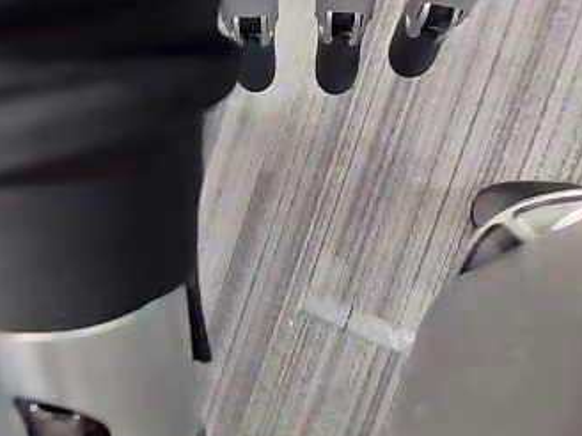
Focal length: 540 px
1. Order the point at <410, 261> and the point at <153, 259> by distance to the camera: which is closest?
point at <153, 259>
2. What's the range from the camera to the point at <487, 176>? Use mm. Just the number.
544
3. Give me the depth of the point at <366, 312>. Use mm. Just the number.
582
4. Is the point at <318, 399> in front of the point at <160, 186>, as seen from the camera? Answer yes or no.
no
